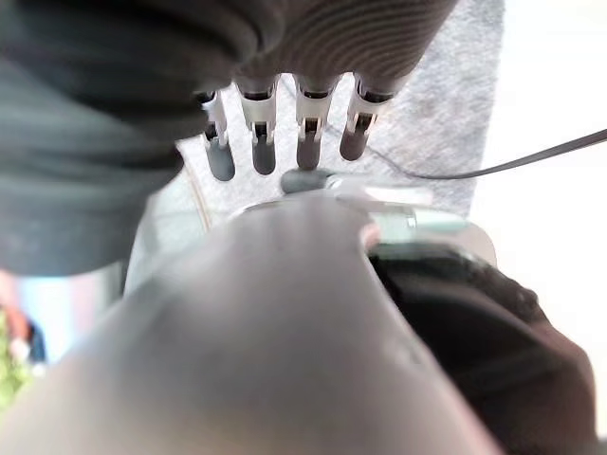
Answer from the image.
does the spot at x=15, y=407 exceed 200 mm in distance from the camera No.
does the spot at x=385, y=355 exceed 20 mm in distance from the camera Yes.
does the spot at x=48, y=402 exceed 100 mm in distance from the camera No.
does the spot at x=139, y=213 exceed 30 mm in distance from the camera Yes.
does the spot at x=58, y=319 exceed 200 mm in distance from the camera No.
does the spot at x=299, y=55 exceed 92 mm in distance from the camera No.
